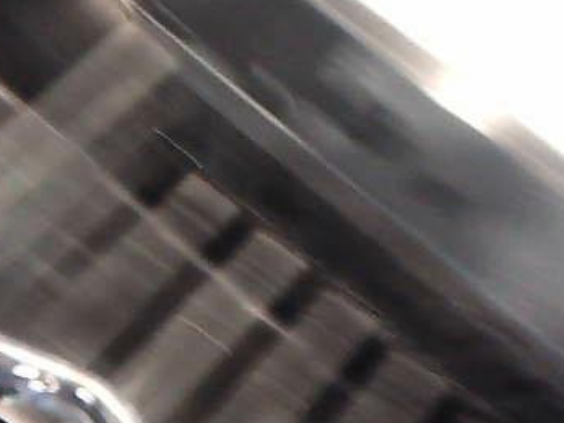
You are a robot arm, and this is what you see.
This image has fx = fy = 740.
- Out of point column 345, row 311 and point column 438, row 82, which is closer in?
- point column 438, row 82
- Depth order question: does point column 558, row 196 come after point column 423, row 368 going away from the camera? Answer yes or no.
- no
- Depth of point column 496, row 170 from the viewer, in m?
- ~0.203 m
